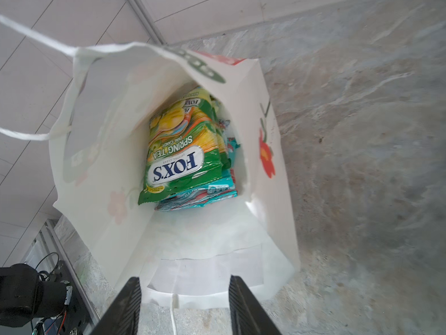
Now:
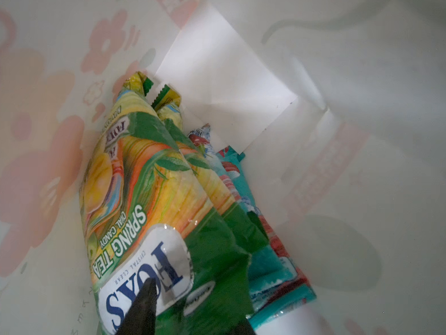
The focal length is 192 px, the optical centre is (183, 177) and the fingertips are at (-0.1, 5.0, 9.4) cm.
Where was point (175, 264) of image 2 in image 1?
[196, 161]
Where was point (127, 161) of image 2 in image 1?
[192, 117]
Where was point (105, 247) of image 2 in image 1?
[164, 147]
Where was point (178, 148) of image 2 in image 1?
[214, 123]
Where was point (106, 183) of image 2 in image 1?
[178, 121]
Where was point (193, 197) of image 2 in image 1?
[213, 141]
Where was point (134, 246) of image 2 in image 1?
[179, 151]
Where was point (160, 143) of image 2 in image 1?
[209, 117]
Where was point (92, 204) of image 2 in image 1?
[164, 127]
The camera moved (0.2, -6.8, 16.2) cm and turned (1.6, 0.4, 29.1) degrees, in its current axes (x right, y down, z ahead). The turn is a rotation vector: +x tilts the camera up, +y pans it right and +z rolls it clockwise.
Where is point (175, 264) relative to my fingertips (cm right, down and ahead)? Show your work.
Match in image 1: (196, 161)
Lens distortion: small, but non-square pixels can throw off triangulation
Depth by eye ≈ 9.7 cm
Right of the camera ≈ -0.4 cm
Down from the camera ≈ 4.1 cm
Offset = (right, down, depth) - fingertips = (-0.4, 4.1, 9.7) - (-0.1, 5.0, 9.4) = (-0.3, -0.9, 0.3) cm
Between the fingers? maybe
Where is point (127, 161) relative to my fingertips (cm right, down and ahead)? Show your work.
Match in image 1: (192, 117)
Lens distortion: small, but non-square pixels can throw off triangulation
Depth by eye ≈ 12.9 cm
Right of the camera = (x - centre x) * depth / focal length = (127 - 183) * 12.9 / 192 = -3.8 cm
Down from the camera = (y - centre y) * depth / focal length = (161 - 177) * 12.9 / 192 = -1.1 cm
Offset = (right, down, depth) - fingertips = (-3.8, -1.1, 12.9) - (-0.1, 5.0, 9.4) = (-3.7, -6.1, 3.5) cm
Between the fingers? no
